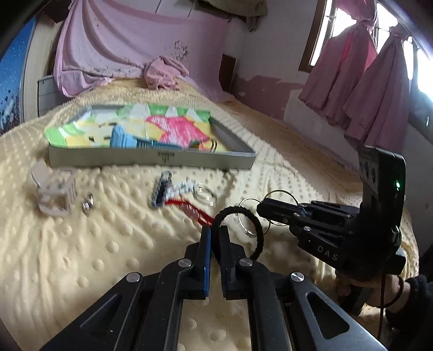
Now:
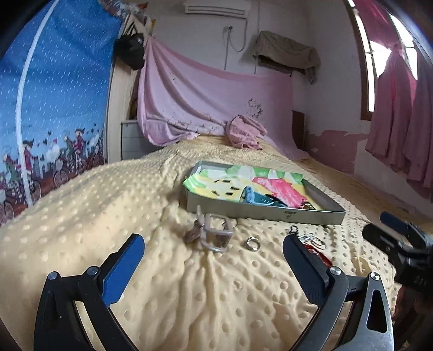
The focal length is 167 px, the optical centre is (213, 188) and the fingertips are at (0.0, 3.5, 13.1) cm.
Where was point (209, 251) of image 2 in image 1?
[48, 217]
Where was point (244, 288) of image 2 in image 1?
[74, 268]
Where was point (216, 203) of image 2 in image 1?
[76, 152]
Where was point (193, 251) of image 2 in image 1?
[39, 219]
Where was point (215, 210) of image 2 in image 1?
[74, 161]
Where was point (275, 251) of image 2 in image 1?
[125, 210]
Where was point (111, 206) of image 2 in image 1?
out of view
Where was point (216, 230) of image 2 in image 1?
[50, 189]
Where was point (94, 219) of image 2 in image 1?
out of view
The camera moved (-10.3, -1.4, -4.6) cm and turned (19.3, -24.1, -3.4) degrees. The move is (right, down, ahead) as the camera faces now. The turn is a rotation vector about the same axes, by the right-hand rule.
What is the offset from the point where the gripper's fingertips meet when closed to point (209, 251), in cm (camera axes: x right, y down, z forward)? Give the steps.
Match in image 1: (48, 217)
Lens distortion: too large to triangulate
Estimated depth: about 18.3 cm
Right of the camera: about -0.5 cm
Down from the camera: about 7.3 cm
From the fingertips = (right, down, depth) - fingertips = (-0.5, 7.3, 18.3) - (0.0, 3.5, 13.1) = (-0.5, 3.8, 5.2) cm
Is that point where the fingertips would close? no
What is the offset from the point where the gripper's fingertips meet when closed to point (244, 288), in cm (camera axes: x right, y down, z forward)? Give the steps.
Match in image 1: (74, 268)
Lens distortion: too large to triangulate
Estimated depth: about 14.5 cm
Right of the camera: about 3.1 cm
Down from the camera: about 10.2 cm
From the fingertips = (right, down, depth) - fingertips = (3.1, 10.2, 14.5) - (0.0, 3.5, 13.1) = (3.1, 6.7, 1.4) cm
Is that point where the fingertips would close? no
